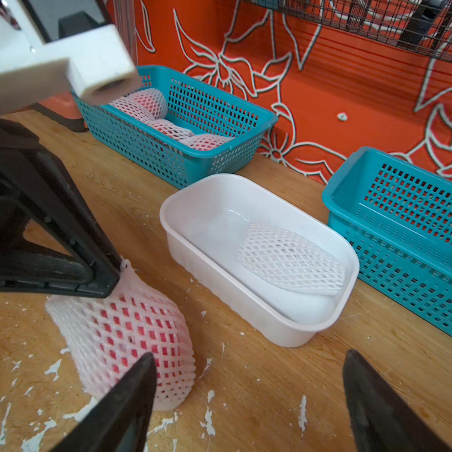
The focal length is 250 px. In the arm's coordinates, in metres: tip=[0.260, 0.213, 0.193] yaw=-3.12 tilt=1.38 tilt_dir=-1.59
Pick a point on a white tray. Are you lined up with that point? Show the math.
White tray: at (207, 214)
Going straight down, the gripper lands: below the picture
Error right in the picture: about -0.044 m
Error up in the picture: about 0.287 m
Picture right, in the arm's axes = (cos(yaw), sin(yaw)) = (cos(-3.12), sin(-3.12)) = (-1.000, -0.022)
Picture up, in the arm's axes = (-sin(yaw), cos(yaw)) = (0.022, -1.000)
Move = error right * picture right + error up * picture up = -0.044 * (-1.000, -0.022) + 0.287 * (0.022, -1.000) = (0.050, -0.286) m
Goal = tip + move = (0.260, 0.213) + (0.050, -0.286) = (0.310, -0.073) m
Length of the move = sqrt(0.050^2 + (-0.286)^2) = 0.290 m
Lined up (within 0.02 m)? 0.290 >= 0.02, so no
